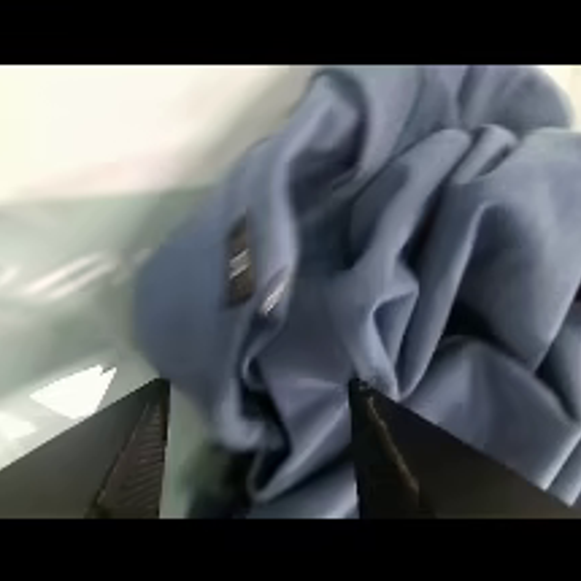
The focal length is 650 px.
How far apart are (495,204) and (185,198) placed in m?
0.095

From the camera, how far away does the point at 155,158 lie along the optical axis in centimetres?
16.7

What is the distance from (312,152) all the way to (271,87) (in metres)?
0.022

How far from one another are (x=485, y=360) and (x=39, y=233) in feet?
0.502

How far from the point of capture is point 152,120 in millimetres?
163

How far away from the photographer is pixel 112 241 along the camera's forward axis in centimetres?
16.6

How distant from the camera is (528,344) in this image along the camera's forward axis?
219 mm

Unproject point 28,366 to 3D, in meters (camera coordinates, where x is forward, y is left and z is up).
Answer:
(0.159, 0.065, -0.019)

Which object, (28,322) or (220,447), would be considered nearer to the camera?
(28,322)

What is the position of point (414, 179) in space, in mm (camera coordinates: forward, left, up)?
(201, -38, 34)

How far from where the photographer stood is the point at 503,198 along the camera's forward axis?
0.662ft

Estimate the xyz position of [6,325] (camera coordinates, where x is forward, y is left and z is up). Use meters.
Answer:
(0.151, 0.067, -0.008)

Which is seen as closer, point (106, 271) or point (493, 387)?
point (106, 271)

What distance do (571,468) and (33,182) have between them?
0.617 ft

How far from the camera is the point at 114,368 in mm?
181

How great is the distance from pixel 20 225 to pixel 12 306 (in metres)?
0.020

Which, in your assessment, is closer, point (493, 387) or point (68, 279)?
point (68, 279)

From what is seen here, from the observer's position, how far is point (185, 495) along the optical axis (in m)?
0.218

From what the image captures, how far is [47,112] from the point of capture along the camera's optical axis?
142mm

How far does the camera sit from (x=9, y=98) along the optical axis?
13.5 centimetres

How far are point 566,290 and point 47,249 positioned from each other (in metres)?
0.159
